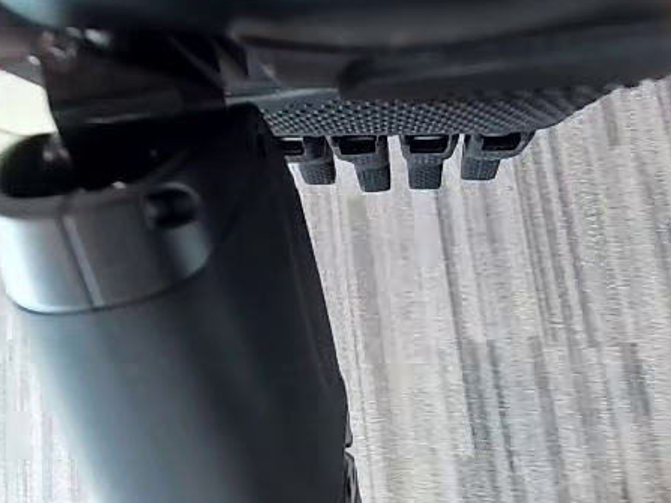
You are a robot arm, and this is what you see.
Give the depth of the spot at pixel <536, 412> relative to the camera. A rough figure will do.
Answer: 52 cm from the camera.
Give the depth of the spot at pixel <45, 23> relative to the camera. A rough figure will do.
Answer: 4 cm from the camera.
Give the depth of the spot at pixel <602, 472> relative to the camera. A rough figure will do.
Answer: 49 cm from the camera.
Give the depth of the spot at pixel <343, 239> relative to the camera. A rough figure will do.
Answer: 65 cm from the camera.
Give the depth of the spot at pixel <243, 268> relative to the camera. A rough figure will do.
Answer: 5 cm from the camera.
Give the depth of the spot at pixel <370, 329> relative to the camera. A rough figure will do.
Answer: 62 cm from the camera.
